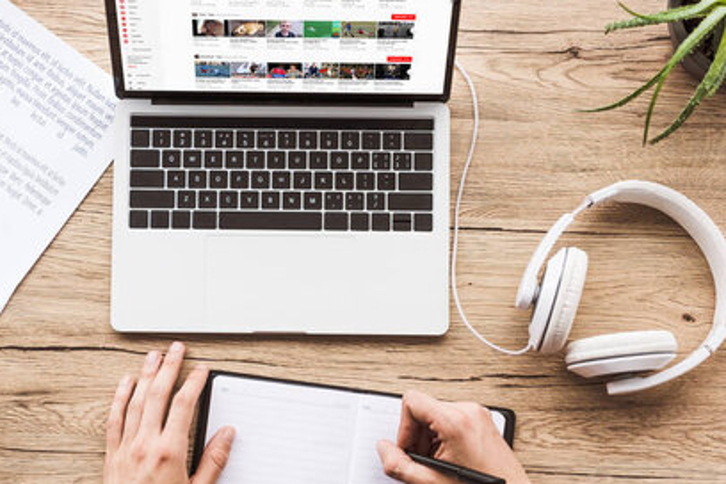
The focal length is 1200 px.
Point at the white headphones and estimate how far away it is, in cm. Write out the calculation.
Location: (575, 273)
Edges: (454, 226), (725, 337)
Apparent size = √((725 - 454)² + (337 - 226)²) = 293 px
Actual size ≈ 25.1 cm
Distance from the camera = focal length · actual size / apparent size = 1200 · 25.1 / 293 = 102.8 cm
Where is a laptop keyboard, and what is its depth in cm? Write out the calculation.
Location: (280, 173)
Edges: (130, 173), (433, 180)
Apparent size = √((433 - 130)² + (180 - 173)²) = 303 px
Actual size ≈ 27.2 cm
Distance from the camera = focal length · actual size / apparent size = 1200 · 27.2 / 303 = 107.7 cm
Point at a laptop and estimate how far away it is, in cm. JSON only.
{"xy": [282, 134], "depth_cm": 108.6}
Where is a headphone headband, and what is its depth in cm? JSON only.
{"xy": [696, 233], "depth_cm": 108.0}
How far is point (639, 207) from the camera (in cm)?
110.2
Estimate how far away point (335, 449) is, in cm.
108.0
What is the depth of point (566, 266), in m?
1.026
